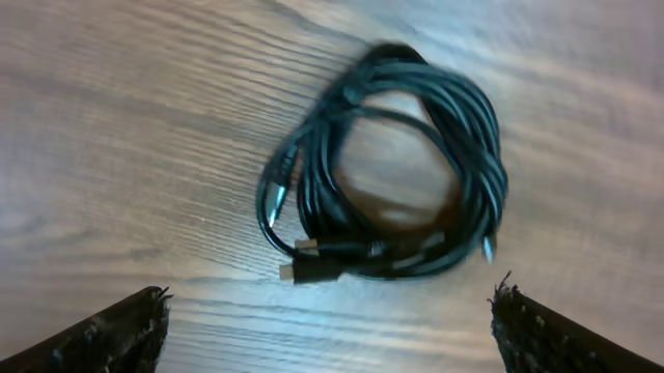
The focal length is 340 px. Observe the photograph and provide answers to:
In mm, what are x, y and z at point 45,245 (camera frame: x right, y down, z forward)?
(-194, 39, 225)

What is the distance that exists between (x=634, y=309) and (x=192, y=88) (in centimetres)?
29.2

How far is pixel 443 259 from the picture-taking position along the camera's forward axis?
19.6 centimetres

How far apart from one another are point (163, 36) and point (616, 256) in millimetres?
287

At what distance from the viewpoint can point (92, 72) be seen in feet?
0.629

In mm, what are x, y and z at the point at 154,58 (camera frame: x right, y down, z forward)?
(-100, -72, 187)

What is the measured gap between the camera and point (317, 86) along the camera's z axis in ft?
0.602

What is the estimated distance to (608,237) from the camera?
19.2cm

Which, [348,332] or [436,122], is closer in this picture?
[436,122]

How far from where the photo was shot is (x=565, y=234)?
0.634ft

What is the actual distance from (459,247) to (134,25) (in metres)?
0.220

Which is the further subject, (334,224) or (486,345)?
(486,345)

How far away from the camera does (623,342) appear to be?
0.208 metres

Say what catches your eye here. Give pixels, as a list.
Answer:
- cables (472, 155)

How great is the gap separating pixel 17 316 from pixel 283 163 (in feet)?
0.766

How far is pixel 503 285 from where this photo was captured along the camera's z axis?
20.5cm

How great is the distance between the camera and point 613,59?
0.168 meters
